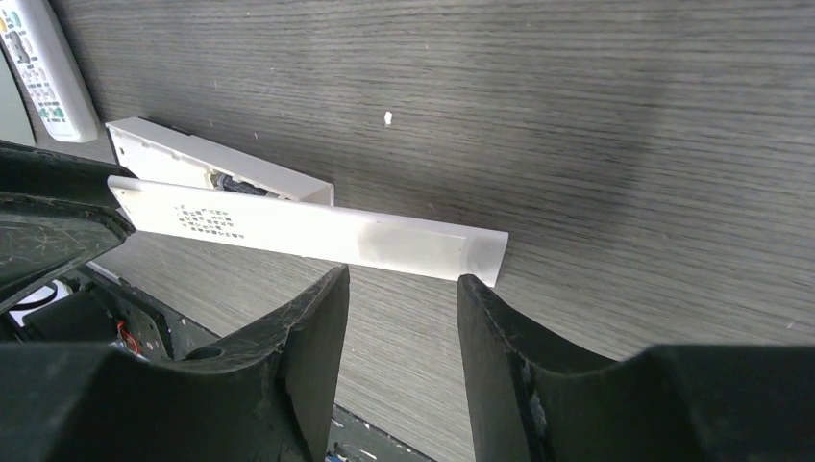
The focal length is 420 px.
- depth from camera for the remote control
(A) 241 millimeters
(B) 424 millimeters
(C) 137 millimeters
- A
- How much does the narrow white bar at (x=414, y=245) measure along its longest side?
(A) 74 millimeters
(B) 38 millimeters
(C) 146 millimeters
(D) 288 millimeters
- C
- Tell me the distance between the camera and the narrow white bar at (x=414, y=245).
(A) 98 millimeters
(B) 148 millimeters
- B
